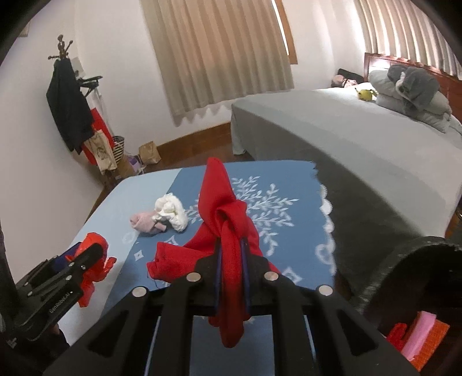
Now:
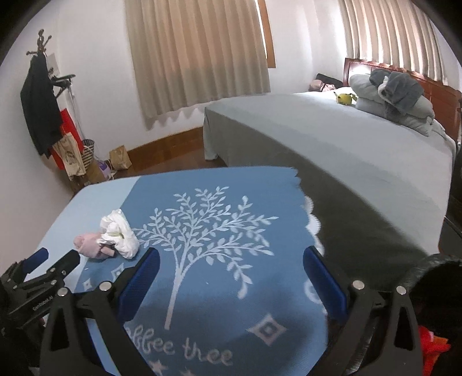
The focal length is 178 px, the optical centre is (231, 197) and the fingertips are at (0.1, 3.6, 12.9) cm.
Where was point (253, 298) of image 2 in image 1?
[278, 255]
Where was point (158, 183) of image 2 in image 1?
[199, 173]
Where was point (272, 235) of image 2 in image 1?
[293, 212]
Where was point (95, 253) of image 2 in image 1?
[149, 228]
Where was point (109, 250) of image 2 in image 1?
[161, 226]
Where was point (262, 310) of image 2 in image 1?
[284, 264]
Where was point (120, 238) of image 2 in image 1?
[174, 214]
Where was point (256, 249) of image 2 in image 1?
[281, 222]
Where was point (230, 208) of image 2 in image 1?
[261, 193]
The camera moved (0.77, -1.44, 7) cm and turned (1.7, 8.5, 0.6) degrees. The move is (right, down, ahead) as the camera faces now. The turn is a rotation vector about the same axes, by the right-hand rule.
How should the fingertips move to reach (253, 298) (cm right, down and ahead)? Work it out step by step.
Same point in image 1: (278, 255)
Lens distortion: too large to triangulate
Estimated depth: about 15.1 cm
Right of the camera: about 2.1 cm
Down from the camera: about 9.7 cm
Offset = (right, down, depth) - fingertips = (2.1, 9.7, 15.1) - (0.1, 3.6, 12.9) = (2.0, 6.1, 2.2) cm
If I closed now, would that point be between the fingertips? no
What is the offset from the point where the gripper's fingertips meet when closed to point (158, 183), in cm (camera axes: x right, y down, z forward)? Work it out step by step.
Same point in image 1: (199, 173)
Lens distortion: too large to triangulate
Estimated depth: about 33.8 cm
Right of the camera: about -14.7 cm
Down from the camera: about -2.8 cm
Offset = (right, down, depth) - fingertips = (-14.7, -2.8, 33.8) - (0.1, 3.6, 12.9) = (-14.8, -6.4, 20.9) cm
If I closed now, would that point be between the fingertips? no
